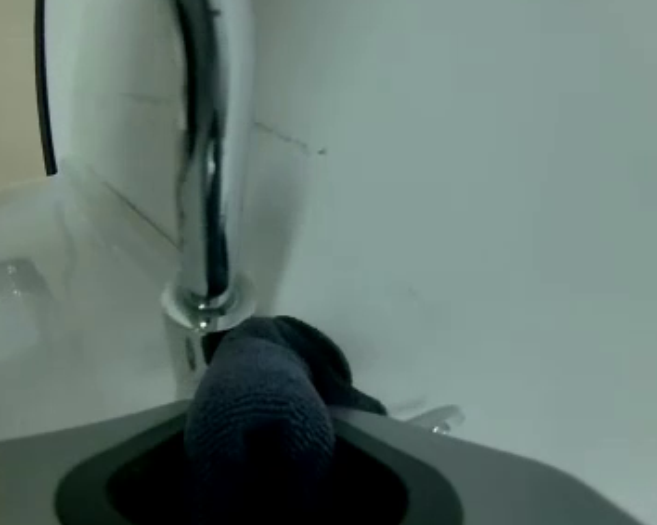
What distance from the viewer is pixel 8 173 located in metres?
0.393

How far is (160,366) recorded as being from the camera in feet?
0.622

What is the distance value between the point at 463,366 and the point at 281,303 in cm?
11.6

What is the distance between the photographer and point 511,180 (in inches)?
3.97

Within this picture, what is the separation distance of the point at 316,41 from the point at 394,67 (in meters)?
0.042

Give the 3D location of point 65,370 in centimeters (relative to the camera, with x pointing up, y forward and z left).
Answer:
(-9.3, 15.9, 21.2)

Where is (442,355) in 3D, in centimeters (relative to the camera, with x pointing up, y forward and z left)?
(-4.6, 13.8, -5.8)

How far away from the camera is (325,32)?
0.113 m

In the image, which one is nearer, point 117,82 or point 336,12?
point 336,12

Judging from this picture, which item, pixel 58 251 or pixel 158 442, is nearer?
pixel 158 442

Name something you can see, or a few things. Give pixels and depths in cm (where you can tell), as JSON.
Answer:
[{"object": "bunched cloth", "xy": [258, 399]}, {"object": "faucet", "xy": [208, 132], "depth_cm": 6.8}]

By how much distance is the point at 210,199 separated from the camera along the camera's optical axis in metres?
0.082

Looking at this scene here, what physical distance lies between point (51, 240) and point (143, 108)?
0.227 m

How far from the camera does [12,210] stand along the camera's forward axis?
0.847 feet

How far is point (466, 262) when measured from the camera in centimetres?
11.9

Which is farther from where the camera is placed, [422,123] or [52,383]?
[52,383]

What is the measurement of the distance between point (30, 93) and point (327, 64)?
2.690 ft

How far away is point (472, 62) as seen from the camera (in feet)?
0.300
